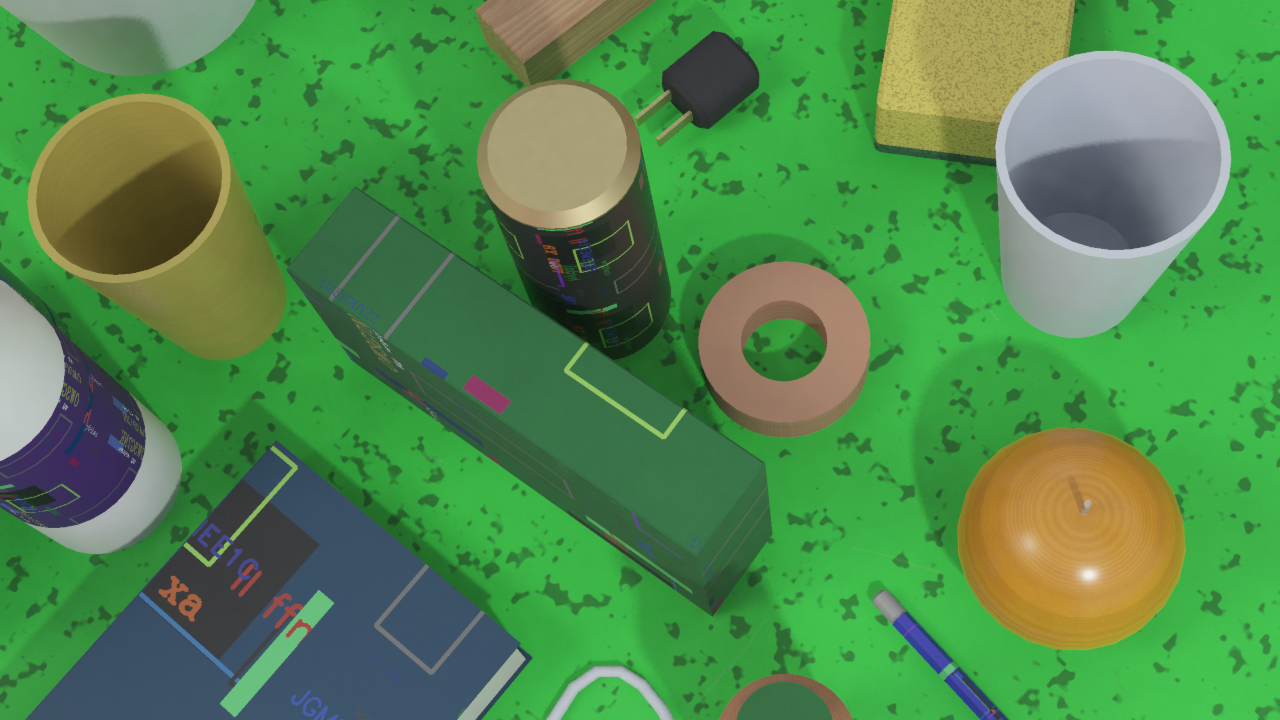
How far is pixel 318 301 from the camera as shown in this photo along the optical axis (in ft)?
2.065

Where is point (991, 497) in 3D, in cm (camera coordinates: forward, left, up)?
(60.3, -11.7, -4.6)

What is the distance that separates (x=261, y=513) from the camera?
2.151 ft

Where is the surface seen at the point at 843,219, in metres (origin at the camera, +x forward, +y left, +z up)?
(0.704, -0.079, 0.055)

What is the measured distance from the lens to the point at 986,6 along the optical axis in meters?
0.685

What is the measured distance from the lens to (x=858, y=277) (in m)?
0.696

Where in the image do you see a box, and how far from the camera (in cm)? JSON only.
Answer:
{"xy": [538, 400], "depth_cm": 59.1}

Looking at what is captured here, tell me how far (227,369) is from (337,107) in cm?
11.9

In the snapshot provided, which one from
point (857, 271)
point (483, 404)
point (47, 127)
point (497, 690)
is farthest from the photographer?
point (47, 127)

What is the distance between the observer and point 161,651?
642mm

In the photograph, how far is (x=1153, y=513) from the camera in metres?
0.590

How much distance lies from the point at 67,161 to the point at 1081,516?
0.367 meters

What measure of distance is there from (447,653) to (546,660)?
42mm

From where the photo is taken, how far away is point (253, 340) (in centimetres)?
70.1

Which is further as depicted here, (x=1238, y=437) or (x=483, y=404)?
(x=1238, y=437)

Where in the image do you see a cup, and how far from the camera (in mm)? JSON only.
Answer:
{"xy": [1102, 186], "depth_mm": 671}

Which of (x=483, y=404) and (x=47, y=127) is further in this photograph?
(x=47, y=127)

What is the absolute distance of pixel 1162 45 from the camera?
0.717m

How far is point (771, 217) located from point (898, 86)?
72 mm
